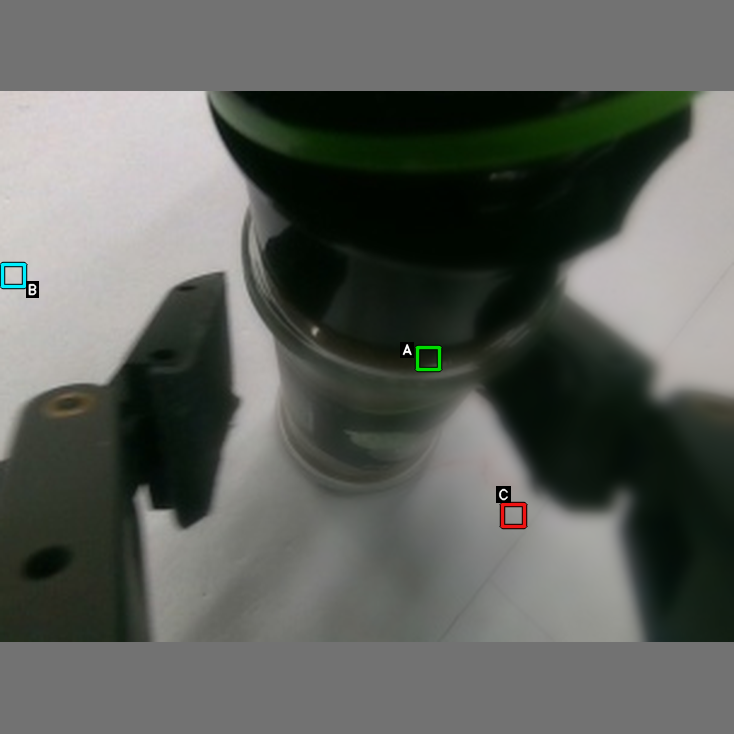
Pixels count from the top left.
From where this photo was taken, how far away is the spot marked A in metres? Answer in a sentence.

The camera is separated from the spot marked A by 0.064m.

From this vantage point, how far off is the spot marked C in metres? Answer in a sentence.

Seen from the camera, the spot marked C lies at a depth of 0.132m.

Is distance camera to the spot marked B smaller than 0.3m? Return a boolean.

true

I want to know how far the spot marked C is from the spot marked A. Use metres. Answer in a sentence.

Taking depth into account, the spot marked C and the spot marked A are 0.082m apart.

